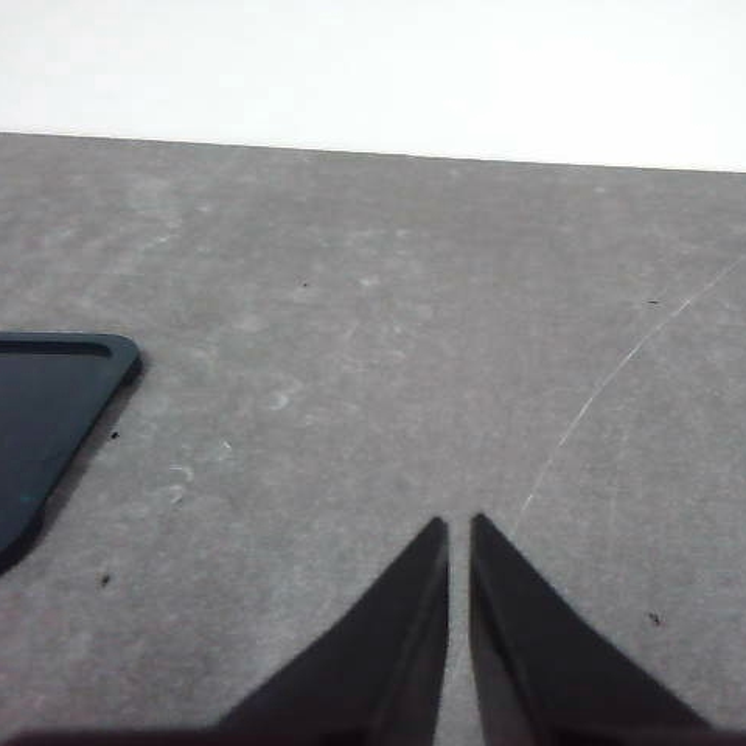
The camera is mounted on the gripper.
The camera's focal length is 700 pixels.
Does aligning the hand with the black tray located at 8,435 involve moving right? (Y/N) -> N
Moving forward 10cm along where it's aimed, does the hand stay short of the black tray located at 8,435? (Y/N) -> Y
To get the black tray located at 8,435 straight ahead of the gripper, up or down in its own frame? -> down
